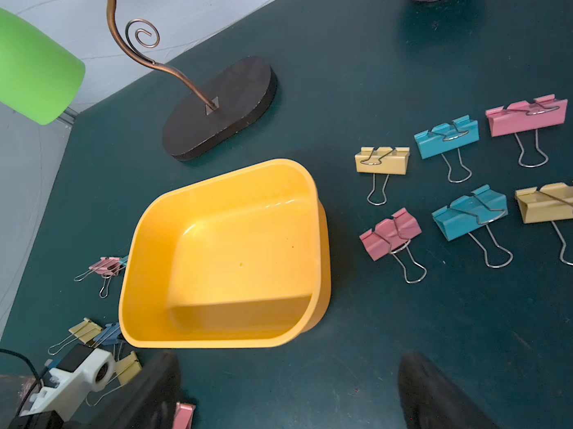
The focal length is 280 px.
Prompt: Measuring how far the blue clip at (451, 135) is from the pale yellow clip at (541, 204), with the tape's end hooked on the pale yellow clip at (541, 204), which way does the tape run across the photo: right or left?
a: right
b: left
Response: b

Prompt: In pixel coordinates, is x of the blue clip at (451, 135) minus x of the pale yellow clip at (541, 204) negative or positive?
a: negative
b: positive
Response: a

Prompt: If y counts upward from the bottom of the image, does max(y of the blue clip at (451, 135), y of the pale yellow clip at (541, 204)) equal the y of the blue clip at (451, 135)?
a: yes
b: no
Response: a

Prompt: Discarding the one that sits higher in the picture, which of the pale yellow clip at (541, 204) or the blue clip at (451, 135) is kept?
a: the pale yellow clip
b: the blue clip
Response: a

Prompt: If you cut the photo in half but wanted to keep the pink clip at (524, 115), which half would you keep, left or right?
a: left
b: right
Response: b

